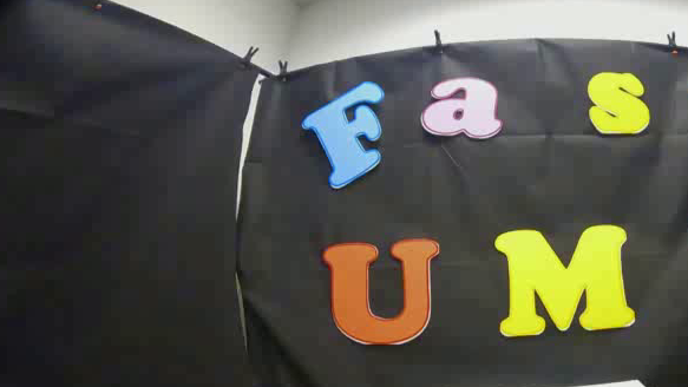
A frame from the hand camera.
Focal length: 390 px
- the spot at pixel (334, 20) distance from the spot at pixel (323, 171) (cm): 73.8
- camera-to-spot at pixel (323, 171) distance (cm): 108.5
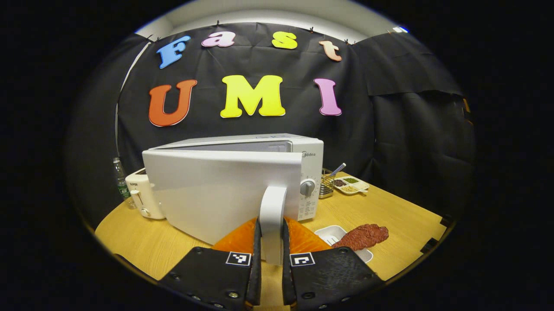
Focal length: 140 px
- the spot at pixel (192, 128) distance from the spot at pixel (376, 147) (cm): 116.7
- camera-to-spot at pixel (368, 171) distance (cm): 86.8
